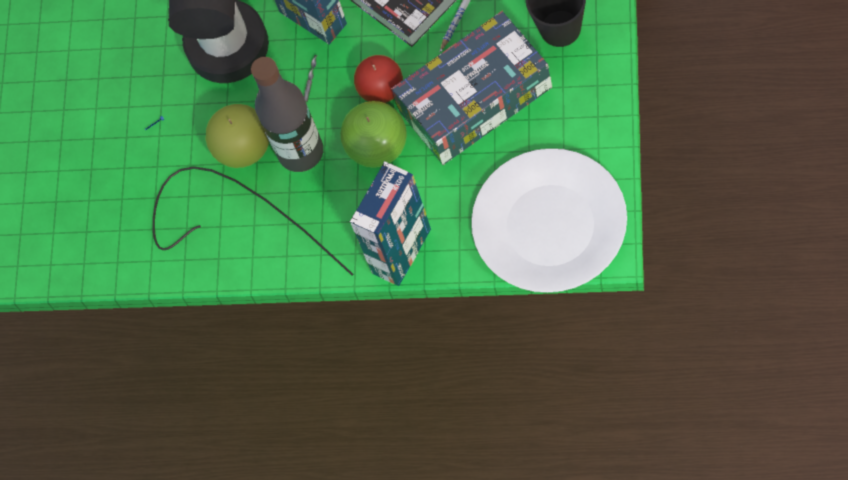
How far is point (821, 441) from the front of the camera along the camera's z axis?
3.460m

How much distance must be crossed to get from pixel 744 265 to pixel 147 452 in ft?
3.373

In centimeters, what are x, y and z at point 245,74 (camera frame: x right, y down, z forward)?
(-22.8, -21.1, 279.2)

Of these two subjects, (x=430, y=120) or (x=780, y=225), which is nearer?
(x=430, y=120)

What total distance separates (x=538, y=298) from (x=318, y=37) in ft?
3.076

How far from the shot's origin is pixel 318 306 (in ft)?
12.009

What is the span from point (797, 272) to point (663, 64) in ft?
1.448

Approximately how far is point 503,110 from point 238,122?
32.7cm

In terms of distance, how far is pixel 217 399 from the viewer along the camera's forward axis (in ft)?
11.881

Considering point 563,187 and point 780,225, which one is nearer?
point 563,187

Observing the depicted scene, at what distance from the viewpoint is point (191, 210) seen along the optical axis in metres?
2.743

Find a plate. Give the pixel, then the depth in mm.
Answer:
(549, 220), 2670 mm

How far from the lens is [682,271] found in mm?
3599

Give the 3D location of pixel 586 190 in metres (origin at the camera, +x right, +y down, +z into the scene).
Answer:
(0.199, -0.060, 2.674)

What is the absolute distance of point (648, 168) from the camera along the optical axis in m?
3.676

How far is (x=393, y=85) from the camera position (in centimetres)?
272.4

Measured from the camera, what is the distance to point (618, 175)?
268.5cm
